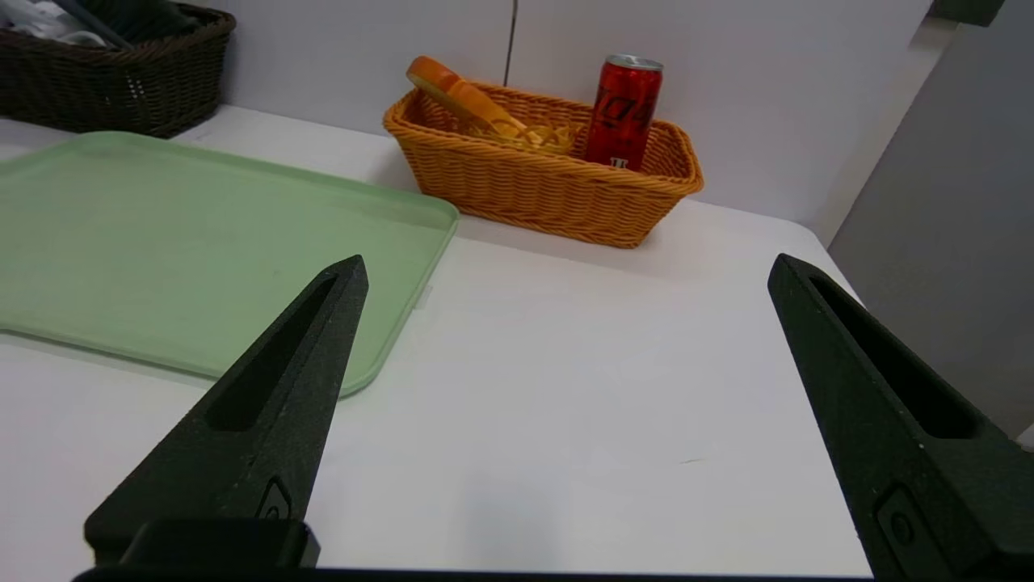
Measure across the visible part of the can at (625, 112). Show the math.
Actual size ≈ 5.4 cm
Edges: (594, 105), (652, 118)
Size in pixels = √((652 − 594)² + (118 − 105)²) = 59 px
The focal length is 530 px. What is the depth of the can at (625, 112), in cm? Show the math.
Depth = focal length × actual size ÷ size in pixels = 530 × 5.4 ÷ 59 = 48.5 cm
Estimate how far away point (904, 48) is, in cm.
52.6
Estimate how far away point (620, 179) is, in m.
0.439
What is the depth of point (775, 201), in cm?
63.8
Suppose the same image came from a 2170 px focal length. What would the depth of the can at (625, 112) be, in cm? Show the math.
Depth = focal length × actual size ÷ size in pixels = 2170 × 5.4 ÷ 59 = 198.6 cm
